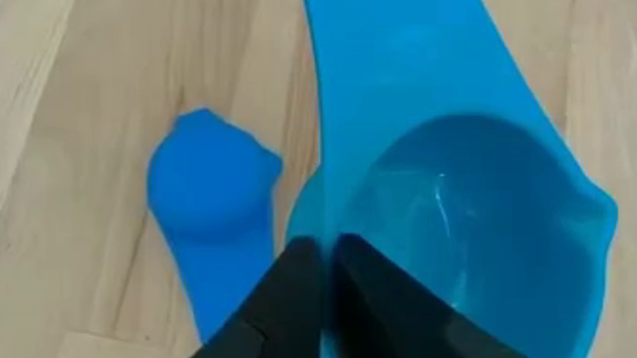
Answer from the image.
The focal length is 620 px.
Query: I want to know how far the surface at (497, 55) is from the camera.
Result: approx. 11.9 centimeters
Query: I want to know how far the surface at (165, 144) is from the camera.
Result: approx. 24.6 centimeters
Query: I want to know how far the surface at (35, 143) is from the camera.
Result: approx. 27.1 centimeters
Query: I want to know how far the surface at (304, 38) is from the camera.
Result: approx. 27.9 centimeters
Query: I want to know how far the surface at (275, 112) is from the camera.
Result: approx. 26.7 centimeters
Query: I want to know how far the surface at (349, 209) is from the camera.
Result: approx. 10.6 centimeters
